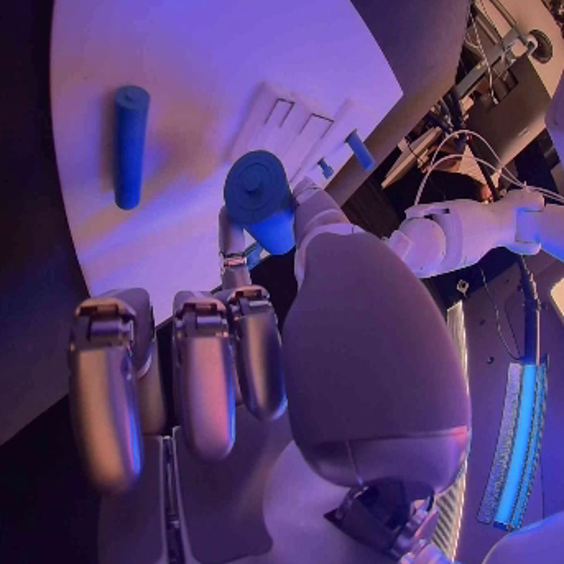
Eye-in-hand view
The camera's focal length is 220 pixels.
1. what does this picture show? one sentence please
a metallic robot hand is holding a blue cylindrical object above a pale table, with another blue cylinder standing nearby.
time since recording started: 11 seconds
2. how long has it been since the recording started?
it's been 11 seconds since the recording started.
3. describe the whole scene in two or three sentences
a robot hand with shiny metallic fingers grips a blue cylinder over a light-coloured table lit in purple. other blue pieces and a pale slotted object are on the table. off to the right there's a white robot arm, some cables and a glowing blue light strip against a dark, cluttered background.
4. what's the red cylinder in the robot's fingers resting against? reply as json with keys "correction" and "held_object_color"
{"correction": "the cylinder in the robot's fingers is blue, not red", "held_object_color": "blue"}
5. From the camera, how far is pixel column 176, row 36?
5.9 centimetres.
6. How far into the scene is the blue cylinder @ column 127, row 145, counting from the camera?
6.9 centimetres.
